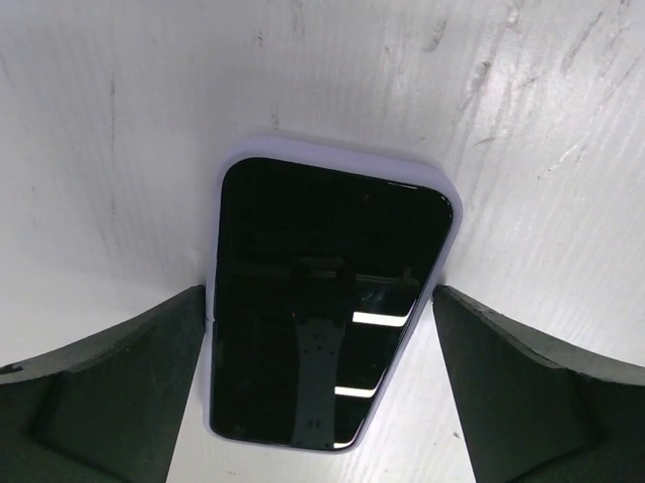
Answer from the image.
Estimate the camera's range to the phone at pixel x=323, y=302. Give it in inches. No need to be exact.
5 in

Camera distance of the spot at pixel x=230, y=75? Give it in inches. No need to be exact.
4 in

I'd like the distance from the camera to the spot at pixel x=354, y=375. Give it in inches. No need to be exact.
6 in

